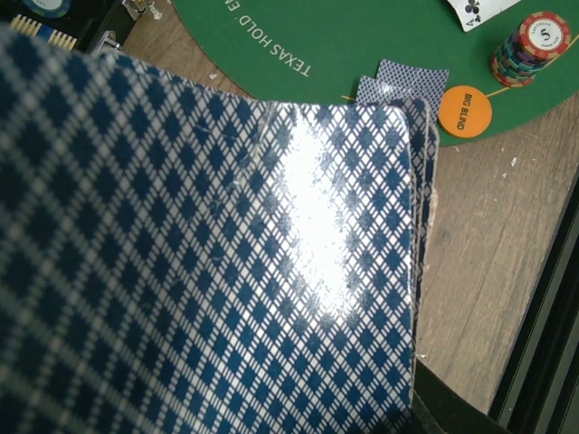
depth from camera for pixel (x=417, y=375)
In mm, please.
In camera coordinates, pixel (x=417, y=375) has a depth of 65 mm.
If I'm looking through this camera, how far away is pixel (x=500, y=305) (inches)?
In camera coordinates, pixel (x=500, y=305) has a depth of 11.8 in.
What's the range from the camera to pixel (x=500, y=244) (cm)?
The distance from the camera to pixel (x=500, y=244) is 30.5 cm.
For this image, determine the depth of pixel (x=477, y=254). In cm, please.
The z-distance from the camera to pixel (x=477, y=254) is 30.4 cm.
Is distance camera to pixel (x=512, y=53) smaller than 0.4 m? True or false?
true
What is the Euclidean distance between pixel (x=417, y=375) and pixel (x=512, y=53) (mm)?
distance from pixel (x=417, y=375) to pixel (x=512, y=53) is roughly 326 mm
